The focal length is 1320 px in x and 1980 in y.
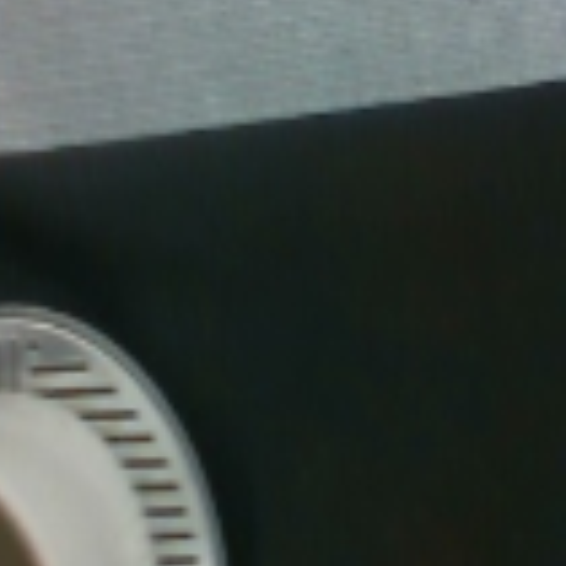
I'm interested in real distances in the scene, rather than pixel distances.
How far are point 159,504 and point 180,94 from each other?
0.319 feet

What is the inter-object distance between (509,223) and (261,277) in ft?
0.289

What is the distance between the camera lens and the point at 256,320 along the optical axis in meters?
0.469

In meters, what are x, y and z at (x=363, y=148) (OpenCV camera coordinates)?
(0.028, -0.032, 0.464)

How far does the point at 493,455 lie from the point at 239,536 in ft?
0.302

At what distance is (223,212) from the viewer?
470 millimetres

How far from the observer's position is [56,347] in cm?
45.5

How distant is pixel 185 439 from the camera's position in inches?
17.76

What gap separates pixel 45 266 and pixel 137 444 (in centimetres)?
6.0

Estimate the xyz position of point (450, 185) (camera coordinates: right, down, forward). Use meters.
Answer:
(0.058, -0.023, 0.460)

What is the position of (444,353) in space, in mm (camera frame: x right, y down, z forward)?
(57, 16, 461)

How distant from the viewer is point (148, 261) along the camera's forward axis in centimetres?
47.4

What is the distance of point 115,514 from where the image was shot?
0.434 m

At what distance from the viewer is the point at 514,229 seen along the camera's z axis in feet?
1.501

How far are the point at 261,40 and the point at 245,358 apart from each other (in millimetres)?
75

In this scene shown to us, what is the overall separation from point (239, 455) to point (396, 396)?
57 mm

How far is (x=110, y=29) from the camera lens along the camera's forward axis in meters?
0.476

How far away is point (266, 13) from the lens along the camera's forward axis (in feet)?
1.540
